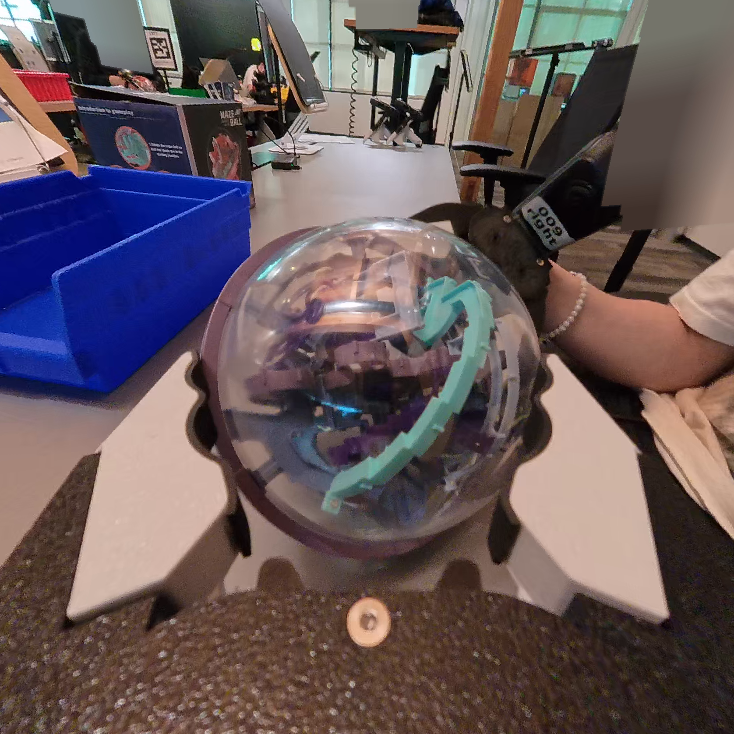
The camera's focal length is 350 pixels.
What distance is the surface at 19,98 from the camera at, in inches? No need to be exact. About 17 inches
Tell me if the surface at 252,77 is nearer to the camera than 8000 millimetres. Yes
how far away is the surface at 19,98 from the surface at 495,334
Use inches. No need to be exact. About 24 inches
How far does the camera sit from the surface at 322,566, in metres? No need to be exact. About 0.18 metres
